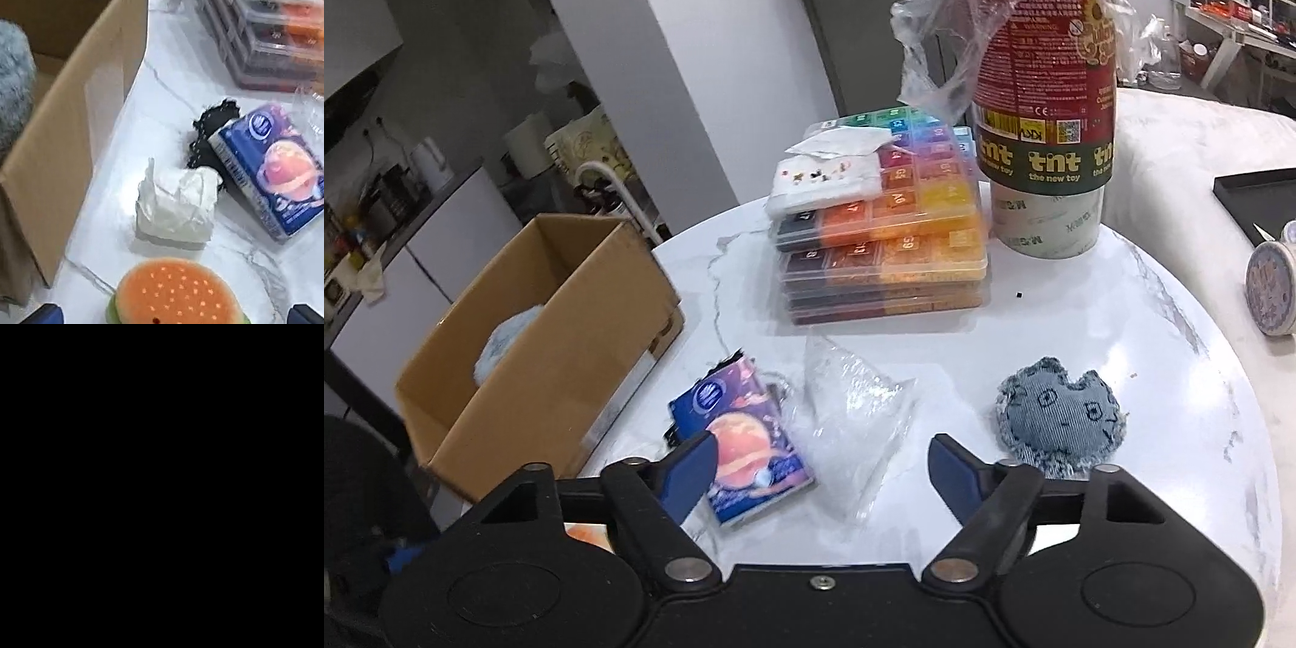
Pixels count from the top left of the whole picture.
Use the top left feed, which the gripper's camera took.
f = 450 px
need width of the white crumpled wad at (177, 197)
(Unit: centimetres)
4.2 cm.
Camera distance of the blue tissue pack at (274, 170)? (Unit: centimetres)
25.3 cm.
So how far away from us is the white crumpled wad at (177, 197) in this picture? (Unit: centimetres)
23.2 cm.
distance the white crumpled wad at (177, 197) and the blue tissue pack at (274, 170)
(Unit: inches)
2.4 in.
